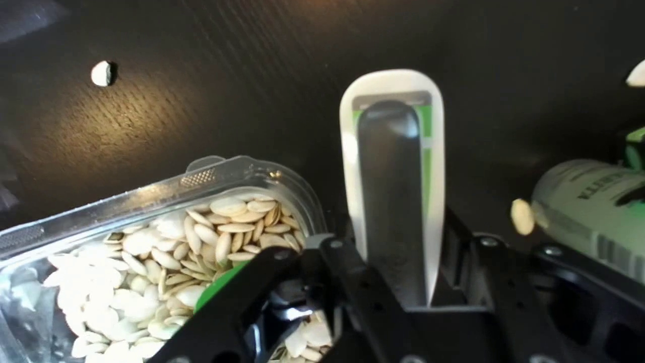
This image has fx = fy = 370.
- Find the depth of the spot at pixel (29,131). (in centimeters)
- around 22.8 centimeters
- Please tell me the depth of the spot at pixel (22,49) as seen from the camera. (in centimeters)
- around 21.7 centimeters
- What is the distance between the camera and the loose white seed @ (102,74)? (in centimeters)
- around 21.7 centimeters
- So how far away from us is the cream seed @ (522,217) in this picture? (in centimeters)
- around 21.8 centimeters
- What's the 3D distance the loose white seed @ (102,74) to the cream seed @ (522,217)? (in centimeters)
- around 26.0 centimeters
